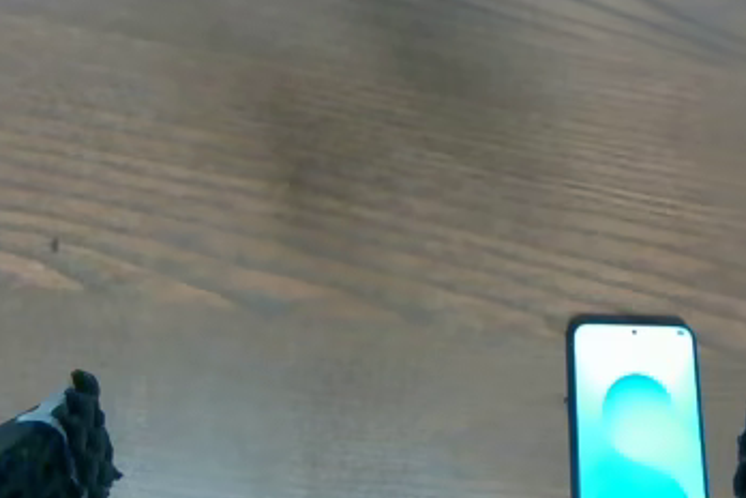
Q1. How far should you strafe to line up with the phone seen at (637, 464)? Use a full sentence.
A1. The lateral shift required before the jaws line up with the phone seen at (637, 464) is 11.0 cm to the right.

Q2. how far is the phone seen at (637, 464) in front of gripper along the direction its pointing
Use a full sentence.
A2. The forward distance from the fingertips along the gripper's axis to the phone seen at (637, 464) is 20.0 cm.

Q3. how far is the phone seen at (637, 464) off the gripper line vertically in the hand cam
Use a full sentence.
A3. According to the wrist camera, the phone seen at (637, 464) sits relative to the claw's center line at 22.0 cm down.

